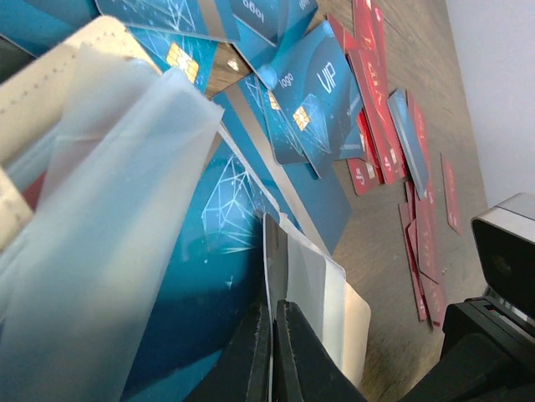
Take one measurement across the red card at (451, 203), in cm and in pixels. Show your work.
True size ≈ 8.7 cm
Edge pixels: (445, 157), (455, 230)
Size in pixels = √((455 - 445)² + (230 - 157)²) = 74 px
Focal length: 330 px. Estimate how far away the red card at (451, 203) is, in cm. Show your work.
Depth = focal length · true size / size in pixels = 330 · 8.7 / 74 = 38.8 cm
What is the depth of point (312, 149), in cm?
15.1
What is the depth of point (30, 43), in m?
0.069
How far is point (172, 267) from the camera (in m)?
0.084
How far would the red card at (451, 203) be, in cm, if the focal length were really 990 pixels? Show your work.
Depth = focal length · true size / size in pixels = 990 · 8.7 / 74 = 116.4 cm
